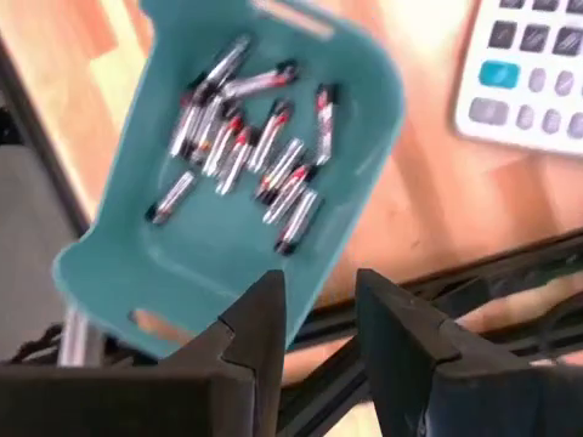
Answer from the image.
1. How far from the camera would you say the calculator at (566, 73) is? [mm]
About 230 mm from the camera.
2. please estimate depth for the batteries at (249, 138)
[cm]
Roughly 27.0 cm from the viewpoint.
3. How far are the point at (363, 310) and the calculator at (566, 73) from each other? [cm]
They're about 22.5 cm apart.
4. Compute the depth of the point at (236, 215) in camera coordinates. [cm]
29.1 cm, roughly.
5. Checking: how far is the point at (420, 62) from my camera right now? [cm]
The point at (420, 62) sits about 25.5 cm away.
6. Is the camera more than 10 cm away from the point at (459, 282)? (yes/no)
Yes
